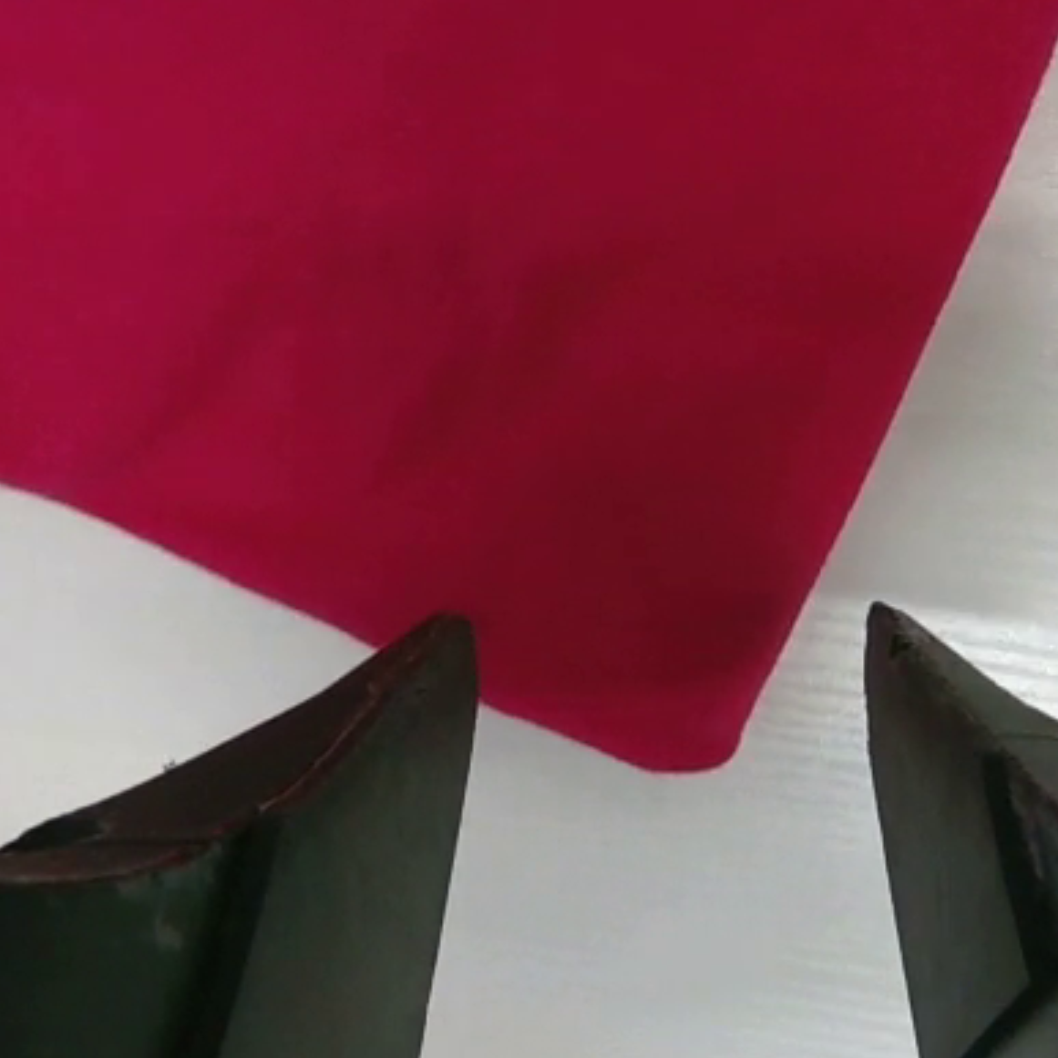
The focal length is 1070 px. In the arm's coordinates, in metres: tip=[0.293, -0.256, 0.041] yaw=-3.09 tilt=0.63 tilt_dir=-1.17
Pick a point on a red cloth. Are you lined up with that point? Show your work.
Red cloth: pixel (416, 228)
Going straight down, the gripper lands at: (701, 583)
Offset right in the image ≈ -0.042 m
Offset up in the image ≈ 0.055 m
Image right, in the arm's axes = (cos(yaw), sin(yaw)) = (cos(-3.09), sin(-3.09)) = (-0.999, -0.052)
Image up, in the arm's axes = (-sin(yaw), cos(yaw)) = (0.052, -0.999)
Move = offset right * image right + offset up * image up = -0.042 * (-0.999, -0.052) + 0.055 * (0.052, -0.999) = (0.045, -0.053) m
Target = tip + move = (0.293, -0.256) + (0.045, -0.053) = (0.338, -0.309) m
Length of the move = sqrt(0.045^2 + (-0.053)^2) = 0.070 m
Lined up (within 0.02 m)? 0.070 >= 0.02, so no
